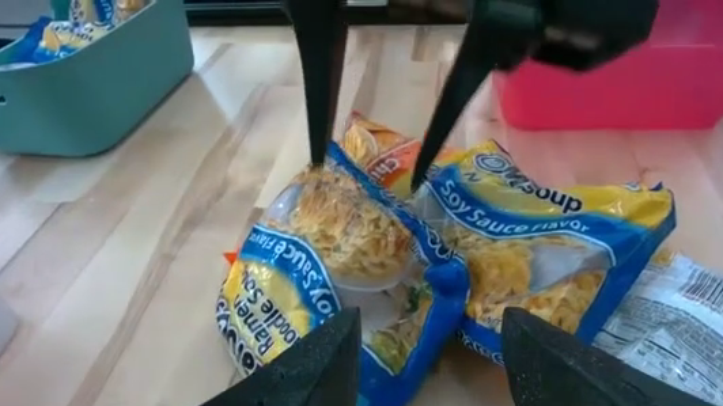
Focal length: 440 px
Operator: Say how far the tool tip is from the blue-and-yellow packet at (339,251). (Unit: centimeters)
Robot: 9.3
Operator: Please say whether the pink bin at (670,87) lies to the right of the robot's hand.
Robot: yes
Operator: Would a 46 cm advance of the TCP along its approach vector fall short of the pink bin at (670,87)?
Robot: no
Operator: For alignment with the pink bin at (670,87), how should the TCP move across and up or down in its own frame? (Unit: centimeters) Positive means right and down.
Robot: [18.8, -5.7]
